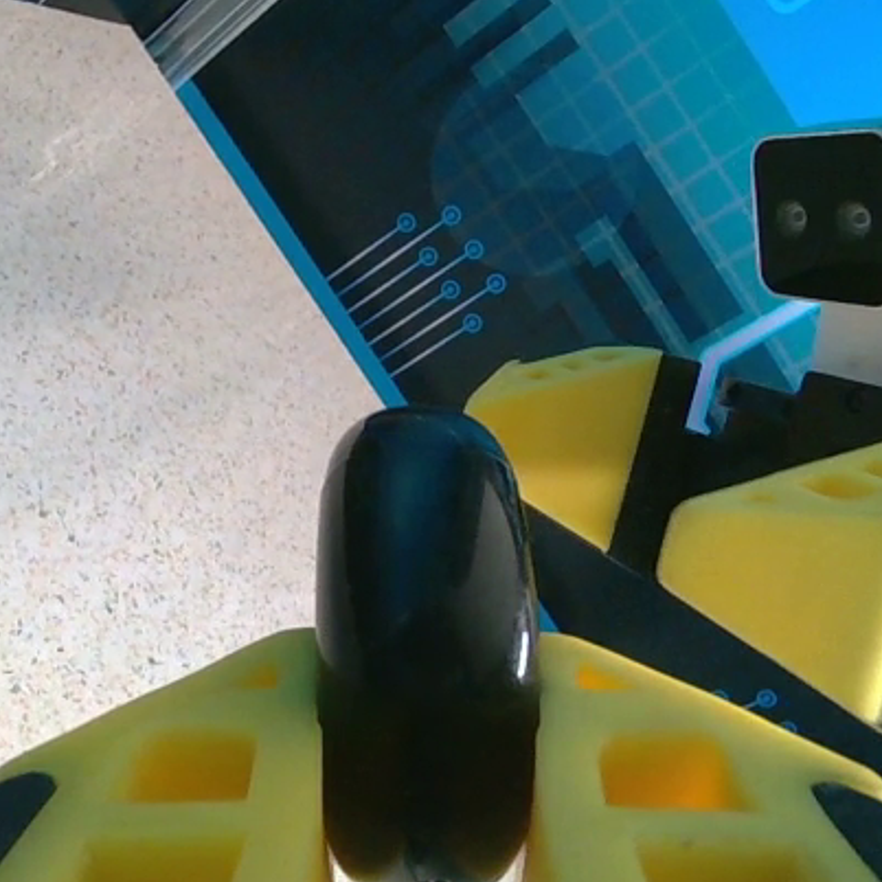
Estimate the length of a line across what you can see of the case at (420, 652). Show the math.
Physical size ≈ 1.9 cm
Edges: (319, 652), (536, 652)
Size in the image = 536 - 319 = 217 px
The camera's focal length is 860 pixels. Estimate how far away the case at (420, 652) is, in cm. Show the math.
Depth = focal length × physical size / size in the image = 860 × 1.9 / 217 = 7.5 cm
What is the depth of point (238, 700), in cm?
7.6
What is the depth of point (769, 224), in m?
0.22
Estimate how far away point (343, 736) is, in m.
0.07
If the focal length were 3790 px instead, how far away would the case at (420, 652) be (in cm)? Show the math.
Depth = focal length × physical size / size in the image = 3790 × 1.9 / 217 = 33.2 cm
